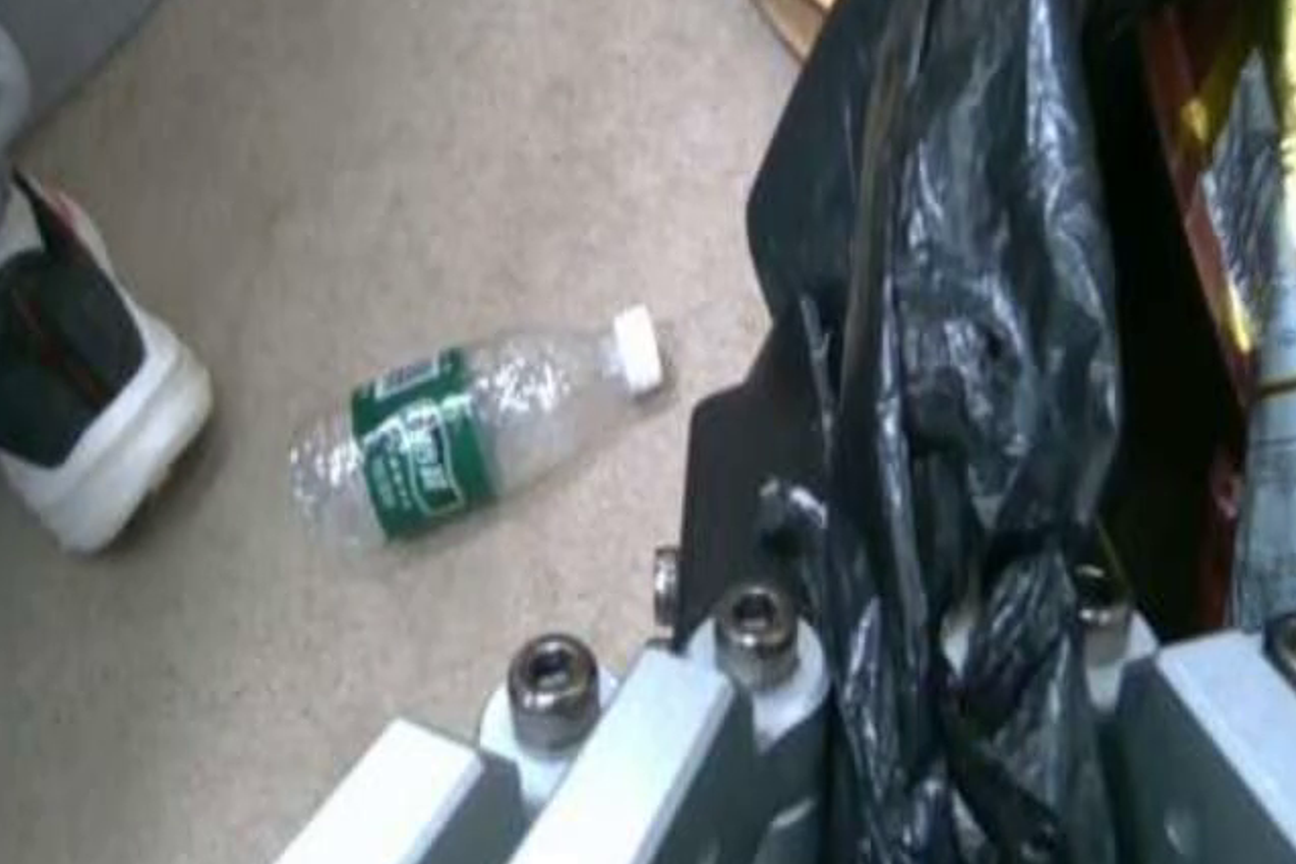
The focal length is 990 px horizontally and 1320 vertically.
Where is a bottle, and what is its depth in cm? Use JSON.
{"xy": [456, 429], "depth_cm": 45.8}
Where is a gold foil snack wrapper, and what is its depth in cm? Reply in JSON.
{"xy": [1244, 53], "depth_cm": 14.6}
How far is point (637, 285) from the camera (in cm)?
54.4
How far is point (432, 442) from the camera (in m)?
0.455
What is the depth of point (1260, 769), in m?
0.079
